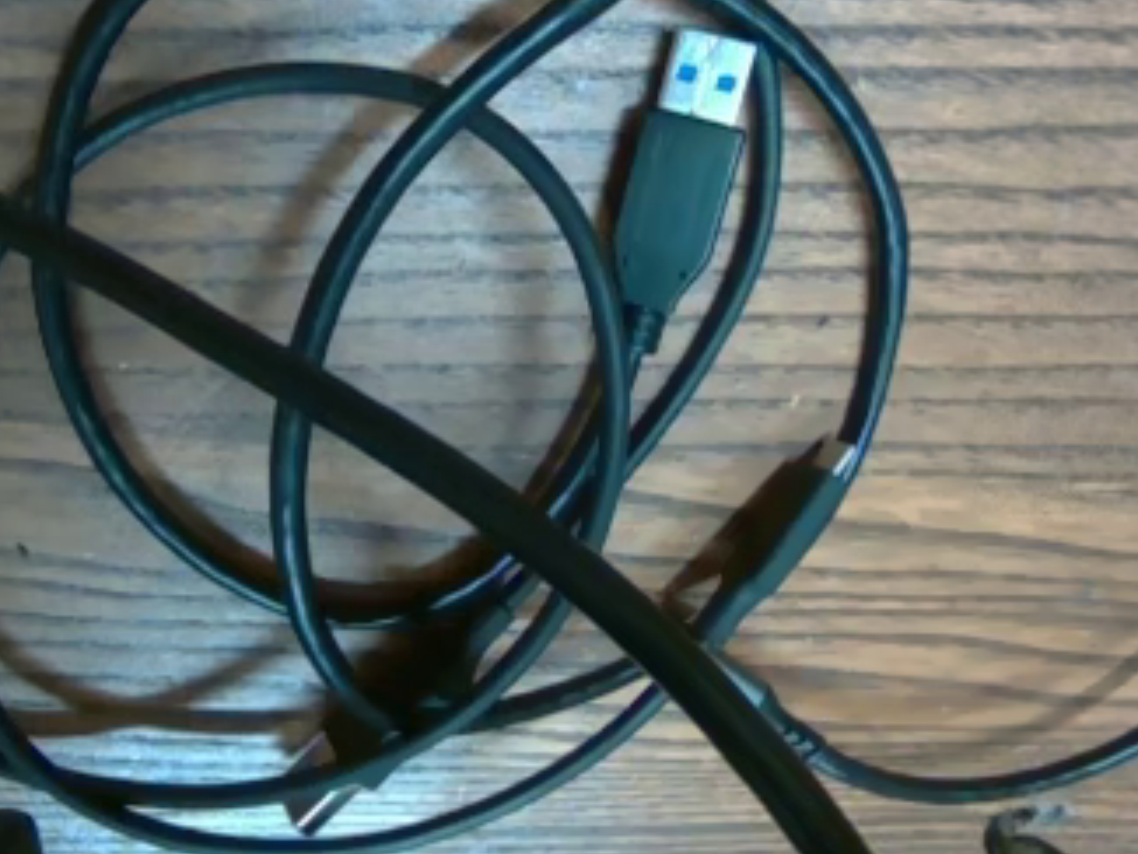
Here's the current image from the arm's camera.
the black USB plug at 688,131 - width = 1.5 cm
longest extent of the black USB plug at 688,131 = 4.7 cm
depth reading for the black USB plug at 688,131 = 16.8 cm
